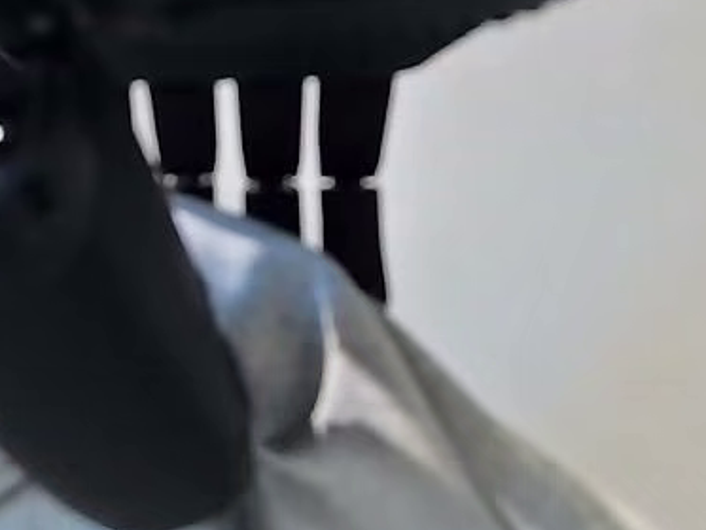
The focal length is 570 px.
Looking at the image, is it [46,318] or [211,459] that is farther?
[211,459]

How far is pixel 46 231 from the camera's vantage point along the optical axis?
0.054 meters

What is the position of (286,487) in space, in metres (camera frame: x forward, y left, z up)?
(0.092, 0.011, -0.034)

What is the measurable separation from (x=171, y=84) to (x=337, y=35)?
0.171 ft

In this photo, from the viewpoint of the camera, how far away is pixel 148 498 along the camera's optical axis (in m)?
0.081

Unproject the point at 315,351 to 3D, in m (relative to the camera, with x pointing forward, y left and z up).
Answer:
(0.103, 0.007, -0.015)

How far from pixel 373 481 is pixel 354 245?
0.178 feet

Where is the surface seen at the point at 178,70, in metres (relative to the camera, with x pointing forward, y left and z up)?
(0.071, 0.023, 0.026)

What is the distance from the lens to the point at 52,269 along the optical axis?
0.057 meters

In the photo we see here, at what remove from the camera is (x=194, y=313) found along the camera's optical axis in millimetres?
74

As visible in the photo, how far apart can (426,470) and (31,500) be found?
0.072m

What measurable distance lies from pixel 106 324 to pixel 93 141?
0.022 metres

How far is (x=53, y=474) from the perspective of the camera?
75 mm

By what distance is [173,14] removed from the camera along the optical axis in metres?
0.056

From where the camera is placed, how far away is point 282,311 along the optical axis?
10.4 cm

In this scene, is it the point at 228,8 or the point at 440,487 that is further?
the point at 440,487

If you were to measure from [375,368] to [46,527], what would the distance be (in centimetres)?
6.7

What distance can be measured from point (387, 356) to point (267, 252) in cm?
3.0

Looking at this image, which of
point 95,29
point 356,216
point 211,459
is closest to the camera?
point 95,29

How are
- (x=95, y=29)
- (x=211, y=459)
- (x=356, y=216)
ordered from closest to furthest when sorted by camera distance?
1. (x=95, y=29)
2. (x=211, y=459)
3. (x=356, y=216)

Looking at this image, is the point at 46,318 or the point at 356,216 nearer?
the point at 46,318

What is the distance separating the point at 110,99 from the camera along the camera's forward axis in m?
0.058

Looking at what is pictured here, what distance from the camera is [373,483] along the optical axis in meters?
0.095
